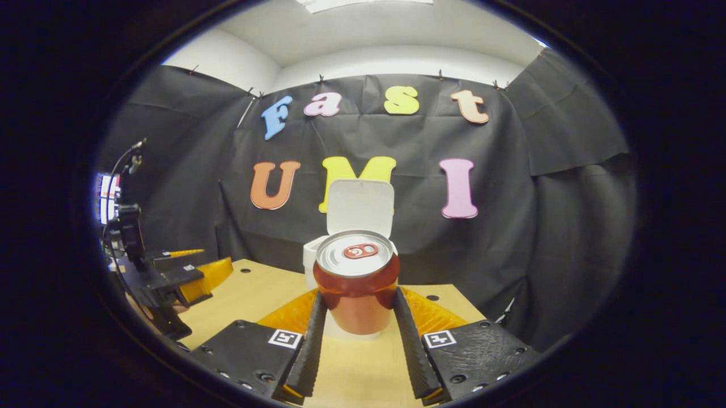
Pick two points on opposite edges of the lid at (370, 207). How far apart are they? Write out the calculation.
Actual size ~ 19.0 cm
Edge pixels: (328, 205), (393, 209)
Size in the image = sqrt((393 - 328)**2 + (209 - 205)**2) = 65 px
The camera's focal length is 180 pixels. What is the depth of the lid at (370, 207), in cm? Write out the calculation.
Distance = focal length * actual size / size in the image = 180 * 19.0 / 65 = 52.6 cm
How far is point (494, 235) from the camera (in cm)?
66.8
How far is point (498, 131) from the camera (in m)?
0.635
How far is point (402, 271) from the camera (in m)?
0.784
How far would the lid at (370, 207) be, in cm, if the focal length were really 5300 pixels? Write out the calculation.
Distance = focal length * actual size / size in the image = 5300 * 19.0 / 65 = 1549.2 cm
